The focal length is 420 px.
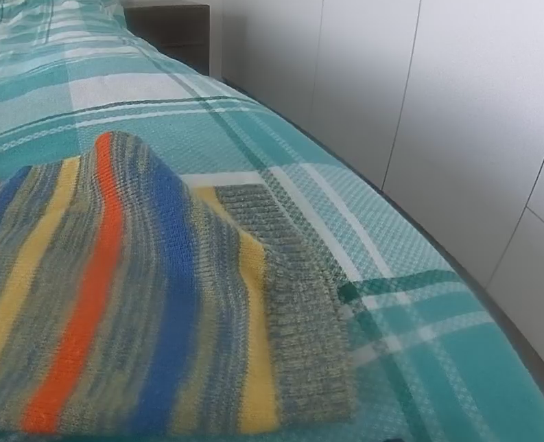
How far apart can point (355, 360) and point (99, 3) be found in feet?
4.420

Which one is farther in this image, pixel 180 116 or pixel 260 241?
pixel 180 116

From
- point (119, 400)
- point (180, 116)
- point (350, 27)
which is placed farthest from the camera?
point (350, 27)

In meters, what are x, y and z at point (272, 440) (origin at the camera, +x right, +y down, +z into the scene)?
(0.002, 0.050, 0.088)

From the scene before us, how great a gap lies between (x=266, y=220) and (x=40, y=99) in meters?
0.198

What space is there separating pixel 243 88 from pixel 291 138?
5.283 feet

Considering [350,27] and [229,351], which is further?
[350,27]

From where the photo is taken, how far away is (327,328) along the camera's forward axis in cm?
11.6

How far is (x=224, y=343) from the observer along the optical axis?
0.105 m

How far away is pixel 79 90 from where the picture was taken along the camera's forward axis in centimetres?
25.9

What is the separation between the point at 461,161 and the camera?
2.741 feet

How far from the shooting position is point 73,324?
0.339 feet

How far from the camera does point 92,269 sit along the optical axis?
0.396ft

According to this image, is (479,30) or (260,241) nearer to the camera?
(260,241)

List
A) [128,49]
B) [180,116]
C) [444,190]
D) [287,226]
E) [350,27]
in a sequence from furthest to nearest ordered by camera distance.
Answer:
1. [350,27]
2. [444,190]
3. [128,49]
4. [180,116]
5. [287,226]

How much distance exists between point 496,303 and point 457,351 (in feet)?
2.649

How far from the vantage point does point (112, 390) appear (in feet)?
0.291

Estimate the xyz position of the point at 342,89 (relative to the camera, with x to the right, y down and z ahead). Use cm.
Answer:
(20.9, -37.8, 115.6)

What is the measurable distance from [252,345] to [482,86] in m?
0.827

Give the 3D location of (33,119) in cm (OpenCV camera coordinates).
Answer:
(-13.6, -6.8, 21.9)

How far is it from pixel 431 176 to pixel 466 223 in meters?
0.136

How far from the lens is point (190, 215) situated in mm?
140

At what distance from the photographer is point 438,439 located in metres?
0.093
